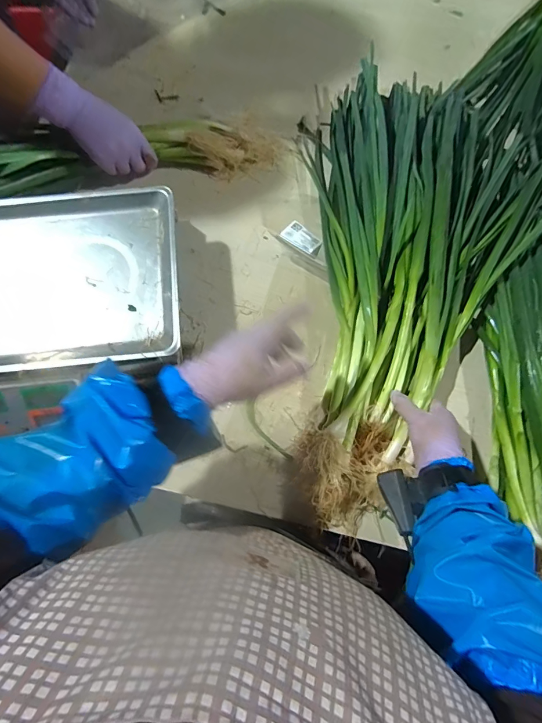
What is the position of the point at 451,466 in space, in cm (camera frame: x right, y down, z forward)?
(19.3, 11.2, 42.2)

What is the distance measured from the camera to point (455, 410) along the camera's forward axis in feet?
1.911

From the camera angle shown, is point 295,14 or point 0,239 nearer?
point 0,239

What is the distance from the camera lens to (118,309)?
0.521m

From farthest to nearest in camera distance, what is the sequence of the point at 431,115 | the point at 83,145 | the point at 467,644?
1. the point at 431,115
2. the point at 83,145
3. the point at 467,644

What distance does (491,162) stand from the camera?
0.666 m

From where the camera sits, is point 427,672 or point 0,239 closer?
point 427,672

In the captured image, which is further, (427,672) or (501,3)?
(501,3)

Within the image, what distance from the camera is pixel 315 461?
0.508m

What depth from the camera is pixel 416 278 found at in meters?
0.563

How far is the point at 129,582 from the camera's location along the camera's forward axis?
0.246 meters

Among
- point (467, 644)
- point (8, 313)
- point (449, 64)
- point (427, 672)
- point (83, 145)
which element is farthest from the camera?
point (449, 64)

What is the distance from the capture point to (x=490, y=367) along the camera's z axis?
0.576 m

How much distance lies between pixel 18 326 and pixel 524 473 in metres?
0.703

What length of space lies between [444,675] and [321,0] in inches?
42.49

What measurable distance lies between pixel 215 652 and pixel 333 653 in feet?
0.217

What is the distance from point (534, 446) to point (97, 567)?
0.537 meters

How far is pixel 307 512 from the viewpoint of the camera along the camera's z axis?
531 mm

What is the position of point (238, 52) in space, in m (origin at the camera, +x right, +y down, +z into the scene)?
(-0.063, -0.597, 0.764)

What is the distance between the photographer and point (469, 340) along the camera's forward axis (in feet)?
1.971

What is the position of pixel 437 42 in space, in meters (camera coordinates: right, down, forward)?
(0.324, -0.622, 0.770)

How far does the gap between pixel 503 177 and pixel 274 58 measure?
48.9 cm

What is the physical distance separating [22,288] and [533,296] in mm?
707
